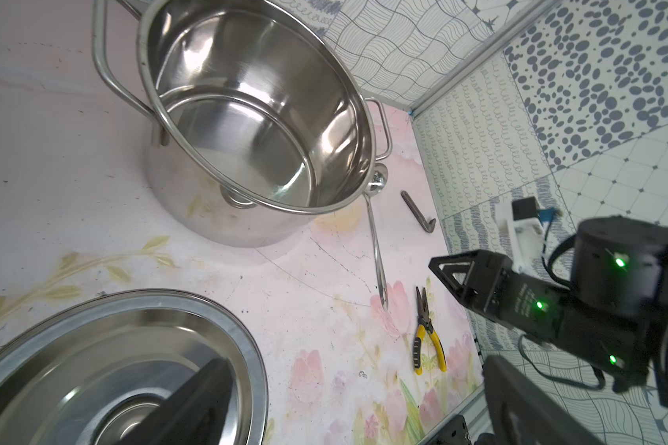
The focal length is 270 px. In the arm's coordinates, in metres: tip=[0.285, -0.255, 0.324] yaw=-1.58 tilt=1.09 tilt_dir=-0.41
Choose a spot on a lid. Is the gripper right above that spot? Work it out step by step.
Lid: at (79, 379)
Where the gripper would land: (203, 371)
Gap right in the picture ~ -0.104 m
Gap up in the picture ~ -0.006 m
Picture right, in the arm's axes = (cos(yaw), sin(yaw)) = (cos(-1.58), sin(-1.58)) = (-0.009, -1.000)
Picture up, in the arm's axes = (-sin(yaw), cos(yaw)) = (1.000, -0.009)
Move = gap right * picture right + gap up * picture up = -0.104 * (-0.009, -1.000) + (-0.006) * (1.000, -0.009) = (-0.005, 0.104) m
Goal = tip + move = (0.285, -0.255) + (-0.005, 0.104) = (0.280, -0.151) m
Length of the move = sqrt((-0.005)**2 + 0.104**2) = 0.104 m
Lined up (within 0.02 m)? 0.104 >= 0.02, so no
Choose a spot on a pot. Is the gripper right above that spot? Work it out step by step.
Pot: at (265, 159)
Where the gripper would land: (203, 371)
Gap right in the picture ~ 0.022 m
Gap up in the picture ~ 0.299 m
Picture right, in the arm's axes = (cos(yaw), sin(yaw)) = (cos(-1.58), sin(-1.58)) = (-0.009, -1.000)
Picture up, in the arm's axes = (-sin(yaw), cos(yaw)) = (1.000, -0.009)
Move = gap right * picture right + gap up * picture up = 0.022 * (-0.009, -1.000) + 0.299 * (1.000, -0.009) = (0.299, -0.025) m
Goal = tip + move = (0.285, -0.255) + (0.299, -0.025) = (0.584, -0.280) m
Length of the move = sqrt(0.299**2 + (-0.025)**2) = 0.300 m
Lined up (within 0.02 m)? 0.300 >= 0.02, so no
